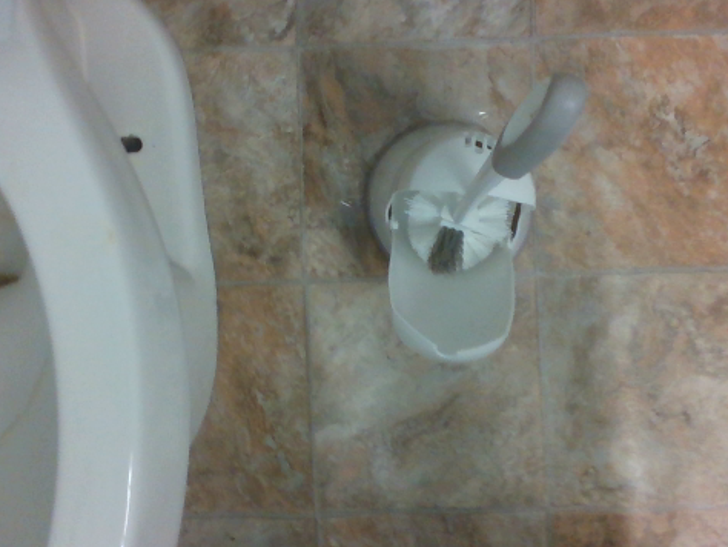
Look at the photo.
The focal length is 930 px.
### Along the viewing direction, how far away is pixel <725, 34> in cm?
~76.4 cm

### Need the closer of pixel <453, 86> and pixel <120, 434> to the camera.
pixel <120, 434>

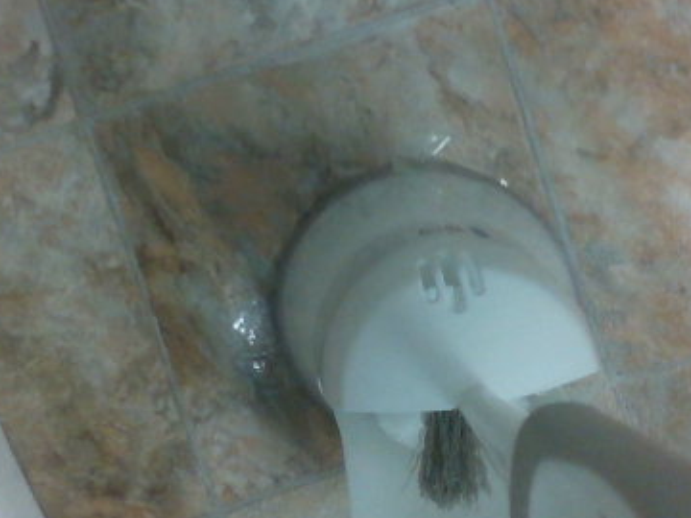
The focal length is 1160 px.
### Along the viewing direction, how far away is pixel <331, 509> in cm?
~54.7 cm

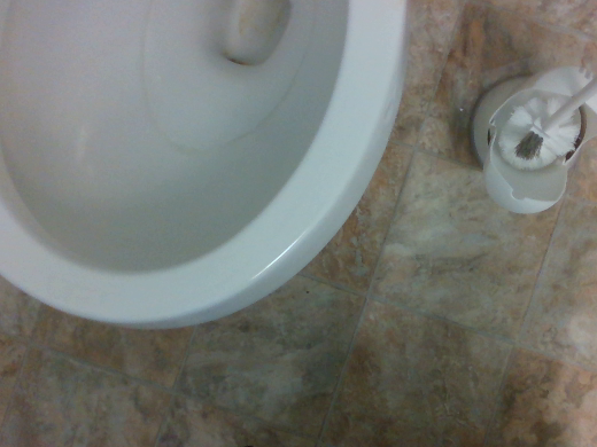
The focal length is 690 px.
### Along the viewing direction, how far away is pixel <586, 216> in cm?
~84.2 cm

